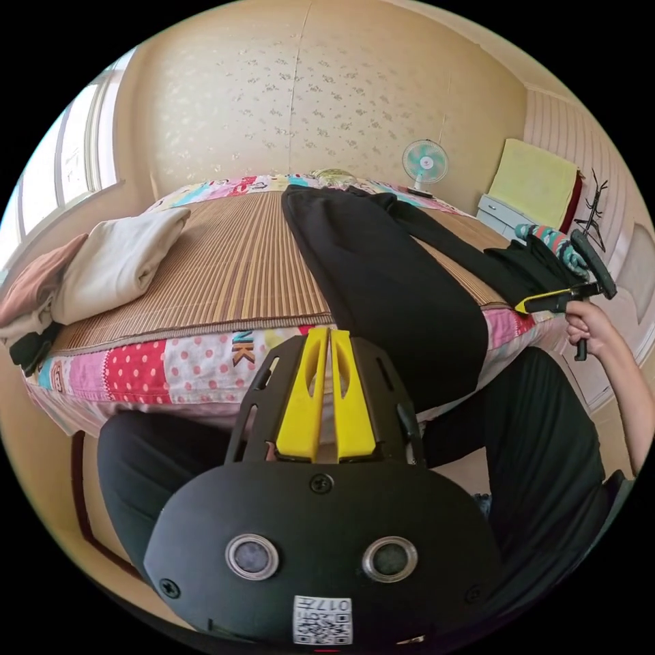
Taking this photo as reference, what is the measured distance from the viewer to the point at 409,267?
1.052 feet

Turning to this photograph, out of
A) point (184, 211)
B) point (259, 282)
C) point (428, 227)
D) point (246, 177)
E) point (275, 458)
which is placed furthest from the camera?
point (246, 177)

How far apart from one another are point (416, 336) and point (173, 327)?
0.30 meters

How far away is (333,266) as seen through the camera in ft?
0.97

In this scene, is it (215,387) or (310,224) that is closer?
(215,387)

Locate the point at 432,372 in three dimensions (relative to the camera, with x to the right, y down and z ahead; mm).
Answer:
(142, 52, 241)

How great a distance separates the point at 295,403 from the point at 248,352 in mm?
140

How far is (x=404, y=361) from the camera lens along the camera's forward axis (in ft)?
0.74

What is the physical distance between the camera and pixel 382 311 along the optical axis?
9.39 inches

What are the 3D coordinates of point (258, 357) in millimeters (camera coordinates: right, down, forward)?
(-76, 23, 195)

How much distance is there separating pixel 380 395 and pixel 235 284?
259 mm

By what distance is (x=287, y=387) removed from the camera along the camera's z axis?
0.08m

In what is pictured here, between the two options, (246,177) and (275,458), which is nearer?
(275,458)

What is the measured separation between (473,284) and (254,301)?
42.2 centimetres

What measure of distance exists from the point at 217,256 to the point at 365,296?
0.28 meters

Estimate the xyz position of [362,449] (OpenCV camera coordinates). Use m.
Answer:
(0.012, 0.040, 0.061)

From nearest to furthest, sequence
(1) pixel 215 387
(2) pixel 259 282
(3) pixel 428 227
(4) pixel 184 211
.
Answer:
(1) pixel 215 387
(2) pixel 259 282
(4) pixel 184 211
(3) pixel 428 227

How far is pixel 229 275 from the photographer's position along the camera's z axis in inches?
10.70

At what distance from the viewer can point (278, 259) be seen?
12.30 inches

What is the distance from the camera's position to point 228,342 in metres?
0.20

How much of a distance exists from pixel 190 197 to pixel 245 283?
1.19 meters

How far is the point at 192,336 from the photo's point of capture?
192mm

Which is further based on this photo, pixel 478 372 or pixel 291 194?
pixel 291 194
